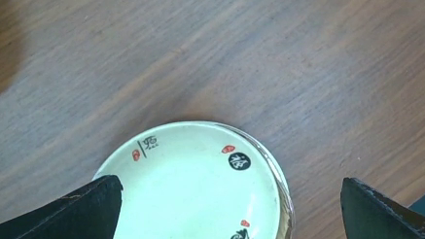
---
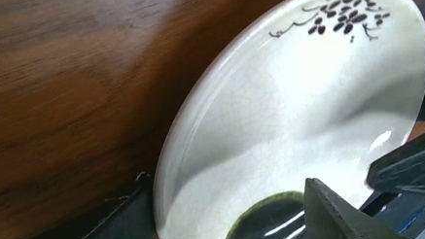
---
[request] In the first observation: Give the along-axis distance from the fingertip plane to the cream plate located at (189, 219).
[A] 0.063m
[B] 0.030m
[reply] [A] 0.063m
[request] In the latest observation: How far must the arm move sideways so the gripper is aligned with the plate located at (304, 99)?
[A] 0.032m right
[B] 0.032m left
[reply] [A] 0.032m right
